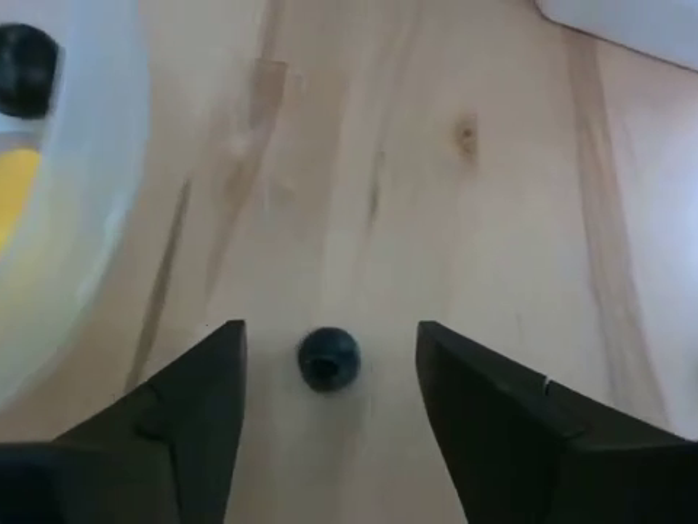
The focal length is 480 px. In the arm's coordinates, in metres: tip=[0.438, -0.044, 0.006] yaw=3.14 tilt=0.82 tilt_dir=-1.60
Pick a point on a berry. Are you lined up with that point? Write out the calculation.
Berry: pixel (330, 358)
Spot straight below the gripper: (338, 354)
Gap right in the picture ≈ -0.002 m
Gap up in the picture ≈ -0.001 m
Picture right, in the arm's axes = (cos(yaw), sin(yaw)) = (cos(3.14), sin(3.14)) = (-1.000, 0.002)
Picture up, in the arm's axes = (-sin(yaw), cos(yaw)) = (-0.002, -1.000)
Move = gap right × picture right + gap up × picture up = -0.002 × (-1.000, 0.002) + (-0.001) × (-0.002, -1.000) = (0.002, 0.001) m
Goal = tip + move = (0.438, -0.044) + (0.002, 0.001) = (0.440, -0.043) m
Length of the move = √(0.002² + 0.001²) = 0.002 m
Lined up (within 0.02 m)? 0.002 < 0.02, so yes
